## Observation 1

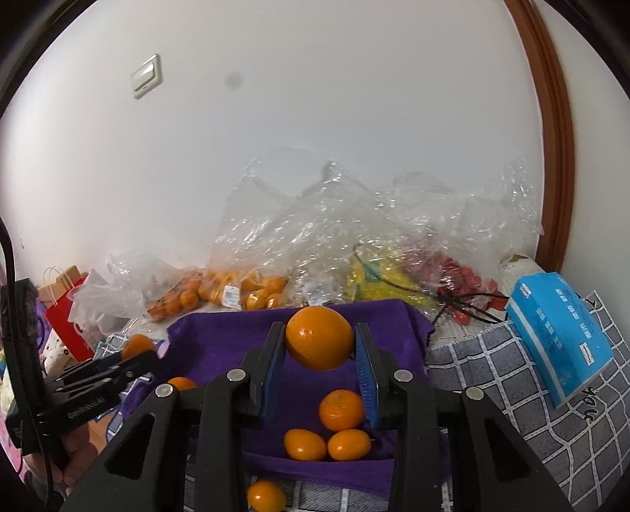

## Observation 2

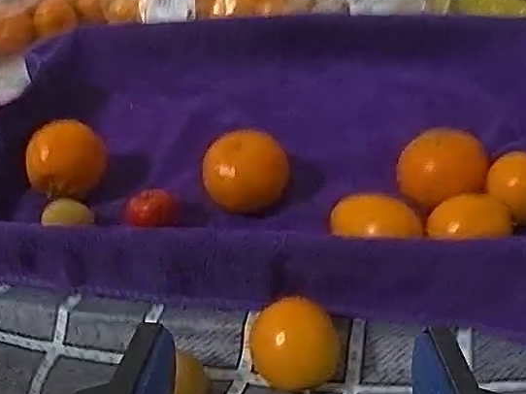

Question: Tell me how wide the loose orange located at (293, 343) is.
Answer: around 3.5 cm

